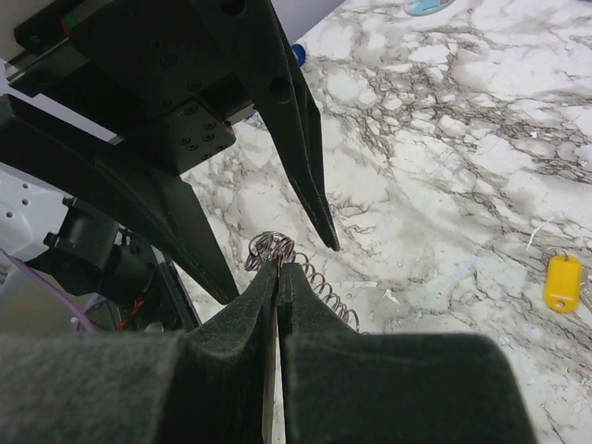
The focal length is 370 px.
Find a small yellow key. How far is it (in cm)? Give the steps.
Position in the image: (564, 275)
Endpoints: (560, 312), (566, 255)
Size in the image = √((566 - 560)² + (312 - 255)²) = 57 px
Actual size ≈ 4.7 cm
Depth = focal length · actual size / size in the image = 370 · 4.7 / 57 = 30.5 cm
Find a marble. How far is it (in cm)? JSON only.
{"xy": [457, 108], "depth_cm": 42.7}
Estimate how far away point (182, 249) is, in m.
0.16
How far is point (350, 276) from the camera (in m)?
0.37
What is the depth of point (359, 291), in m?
0.36
